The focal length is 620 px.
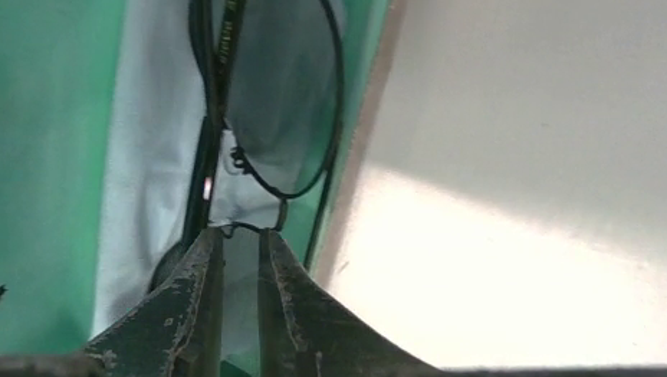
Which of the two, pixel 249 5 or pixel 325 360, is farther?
pixel 249 5

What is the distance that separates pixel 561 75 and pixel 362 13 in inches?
1.91

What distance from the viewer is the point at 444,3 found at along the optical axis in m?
0.155

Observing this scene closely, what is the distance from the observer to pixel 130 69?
0.531ft

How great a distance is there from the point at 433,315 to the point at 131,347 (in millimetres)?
120

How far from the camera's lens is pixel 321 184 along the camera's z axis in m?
0.173

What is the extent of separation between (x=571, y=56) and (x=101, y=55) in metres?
0.121

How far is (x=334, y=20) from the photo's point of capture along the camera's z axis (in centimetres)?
15.6

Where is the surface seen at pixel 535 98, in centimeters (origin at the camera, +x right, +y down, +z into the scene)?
(4.8, -2.2, 15.6)

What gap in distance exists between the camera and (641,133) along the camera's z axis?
0.495ft

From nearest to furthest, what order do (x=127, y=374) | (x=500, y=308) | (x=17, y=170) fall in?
1. (x=127, y=374)
2. (x=17, y=170)
3. (x=500, y=308)

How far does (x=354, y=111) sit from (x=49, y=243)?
9.9 centimetres

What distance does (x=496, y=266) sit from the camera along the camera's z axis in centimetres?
17.3

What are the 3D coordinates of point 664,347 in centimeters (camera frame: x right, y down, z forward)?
(8.1, 3.9, 16.5)

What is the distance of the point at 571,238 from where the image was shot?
0.537 ft

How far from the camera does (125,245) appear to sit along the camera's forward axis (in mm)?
185

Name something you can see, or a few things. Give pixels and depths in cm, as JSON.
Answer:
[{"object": "light blue cloth", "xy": [154, 127], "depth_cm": 17.2}]

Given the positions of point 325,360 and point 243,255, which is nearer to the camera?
point 325,360
